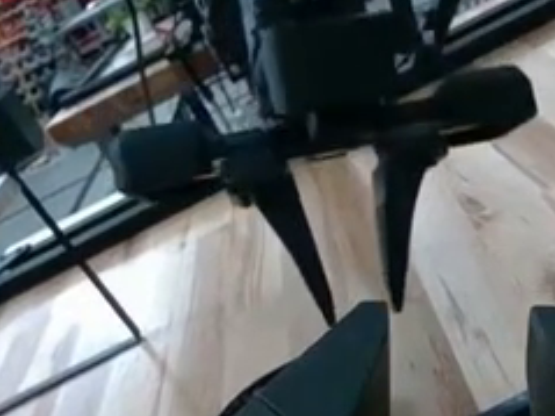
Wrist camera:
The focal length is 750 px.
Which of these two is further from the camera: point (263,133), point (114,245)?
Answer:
Point (114,245)
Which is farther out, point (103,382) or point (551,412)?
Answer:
Point (103,382)
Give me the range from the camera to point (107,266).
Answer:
About 0.775 m
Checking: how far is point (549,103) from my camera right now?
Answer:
About 0.560 m
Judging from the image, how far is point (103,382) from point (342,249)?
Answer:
About 0.194 m
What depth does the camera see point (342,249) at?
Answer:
About 0.541 m
